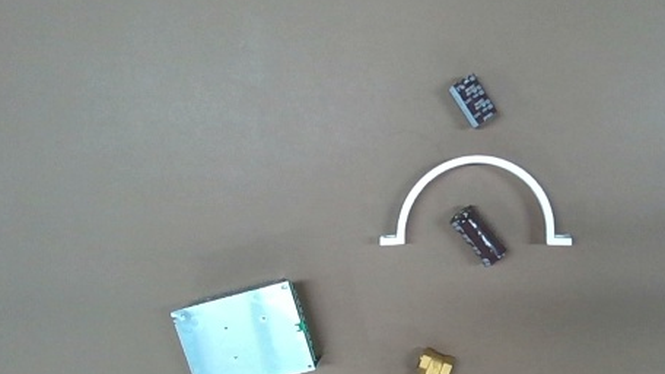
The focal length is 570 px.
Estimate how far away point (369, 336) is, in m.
0.62
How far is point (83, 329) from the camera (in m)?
0.63
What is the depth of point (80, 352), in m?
0.63
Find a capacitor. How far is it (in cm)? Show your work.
Position in the image: (477, 238)
Opposite edges: (457, 210), (499, 259)
Size in pixels = √((499 - 457)² + (259 - 210)²) = 65 px
Actual size ≈ 6.6 cm
Depth = focal length · actual size / size in pixels = 570 · 6.6 / 65 = 57.9 cm
